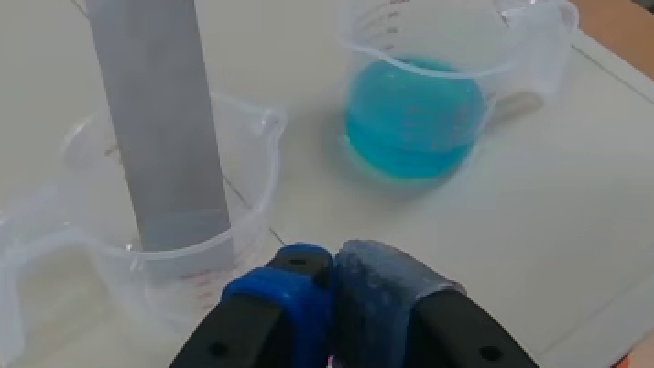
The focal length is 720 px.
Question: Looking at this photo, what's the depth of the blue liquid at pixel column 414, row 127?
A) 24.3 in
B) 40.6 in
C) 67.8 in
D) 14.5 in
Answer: D

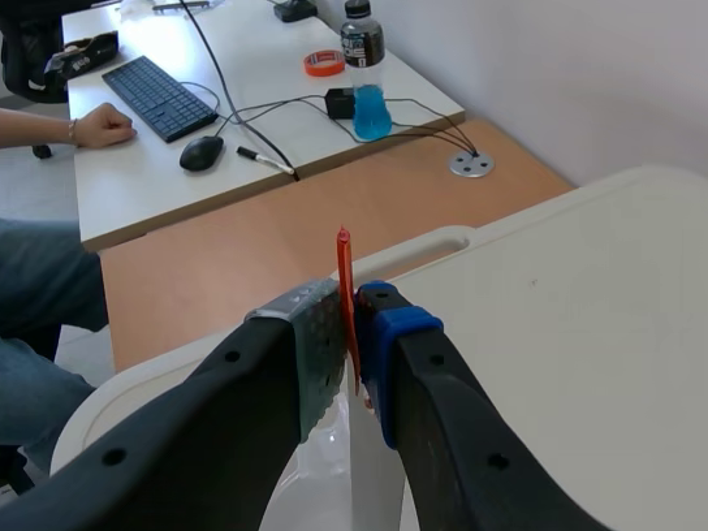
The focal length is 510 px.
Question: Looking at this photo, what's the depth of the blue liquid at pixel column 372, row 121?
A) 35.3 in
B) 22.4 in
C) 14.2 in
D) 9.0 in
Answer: A

